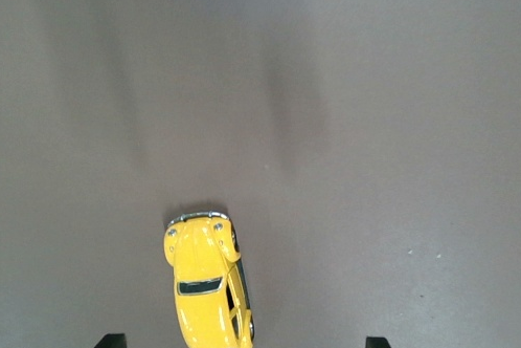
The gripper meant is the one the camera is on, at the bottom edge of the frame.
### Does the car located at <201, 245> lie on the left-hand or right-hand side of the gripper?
Left

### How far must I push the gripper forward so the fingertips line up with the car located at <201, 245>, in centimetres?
About 9.7 cm

